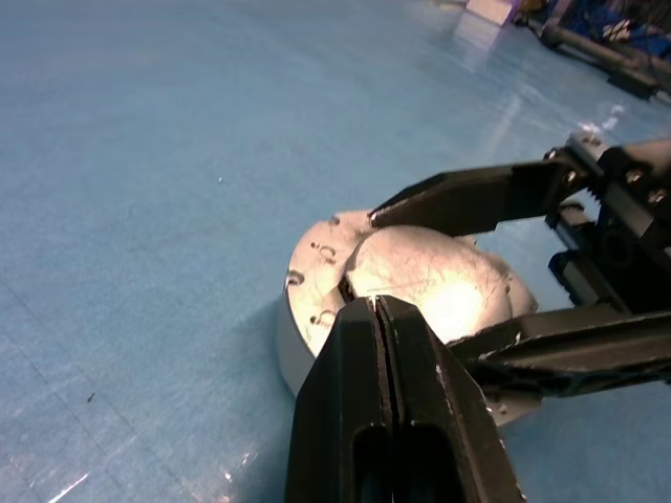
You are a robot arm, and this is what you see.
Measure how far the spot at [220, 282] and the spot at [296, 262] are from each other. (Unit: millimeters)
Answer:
45 millimeters
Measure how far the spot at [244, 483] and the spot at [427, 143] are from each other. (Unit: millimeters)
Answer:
270 millimeters
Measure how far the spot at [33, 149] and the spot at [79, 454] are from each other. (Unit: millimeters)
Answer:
147 millimeters
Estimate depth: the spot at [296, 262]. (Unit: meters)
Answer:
0.133 meters
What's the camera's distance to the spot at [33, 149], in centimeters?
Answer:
18.7 centimeters
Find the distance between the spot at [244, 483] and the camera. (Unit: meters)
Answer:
0.116 meters
